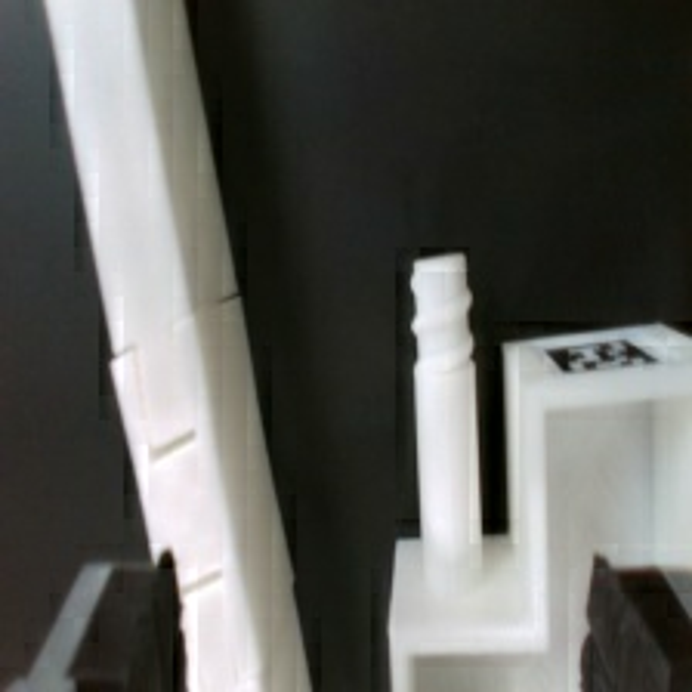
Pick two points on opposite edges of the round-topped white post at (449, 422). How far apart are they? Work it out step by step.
True span ≈ 1.3 cm
Endpoints: (419, 424), (475, 422)
Span in pixels = √((475 - 419)² + (424 - 422)²) = 56 px
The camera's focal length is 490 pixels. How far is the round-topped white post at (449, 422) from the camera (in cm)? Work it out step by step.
Depth = focal length × true span / span in pixels = 490 × 1.3 / 56 = 11.4 cm
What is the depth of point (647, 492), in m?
0.128
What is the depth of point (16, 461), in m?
0.160
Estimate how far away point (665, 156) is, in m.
0.124
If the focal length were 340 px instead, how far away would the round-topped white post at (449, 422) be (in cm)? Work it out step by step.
Depth = focal length × true span / span in pixels = 340 × 1.3 / 56 = 7.9 cm
